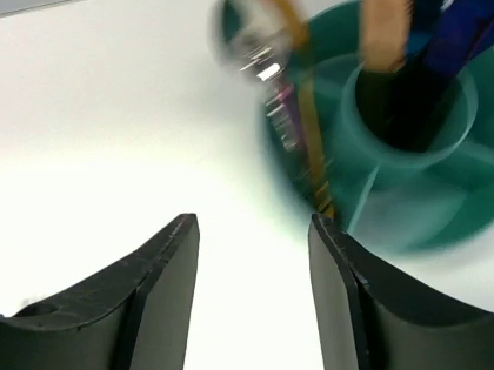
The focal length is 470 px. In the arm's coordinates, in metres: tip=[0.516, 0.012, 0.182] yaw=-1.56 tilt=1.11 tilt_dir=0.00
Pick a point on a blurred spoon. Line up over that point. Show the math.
Blurred spoon: at (279, 56)
Spot straight below the gripper: (255, 254)
Error right in the picture ≈ 0.013 m
Error up in the picture ≈ 0.089 m
Picture right, in the arm's axes = (cos(yaw), sin(yaw)) = (cos(-1.56), sin(-1.56)) = (0.011, -1.000)
Picture up, in the arm's axes = (-sin(yaw), cos(yaw)) = (1.000, 0.011)
Move = error right × picture right + error up × picture up = 0.013 × (0.011, -1.000) + 0.089 × (1.000, 0.011) = (0.089, -0.012) m
Goal = tip + move = (0.516, 0.012) + (0.089, -0.012) = (0.605, 0.000) m
Length of the move = √(0.089² + (-0.012)²) = 0.090 m
Lined up already (within 0.02 m)? 0.090 ≥ 0.02, so no
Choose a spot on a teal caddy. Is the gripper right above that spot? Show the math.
Teal caddy: at (467, 174)
Spot straight below the gripper: (255, 254)
Error right in the picture ≈ 0.126 m
Error up in the picture ≈ 0.043 m
Picture right, in the arm's axes = (cos(yaw), sin(yaw)) = (cos(-1.56), sin(-1.56)) = (0.011, -1.000)
Picture up, in the arm's axes = (-sin(yaw), cos(yaw)) = (1.000, 0.011)
Move = error right × picture right + error up × picture up = 0.126 × (0.011, -1.000) + 0.043 × (1.000, 0.011) = (0.044, -0.126) m
Goal = tip + move = (0.516, 0.012) + (0.044, -0.126) = (0.560, -0.114) m
Length of the move = √(0.044² + (-0.126)²) = 0.133 m
Lined up (within 0.02 m)? 0.133 ≥ 0.02, so no
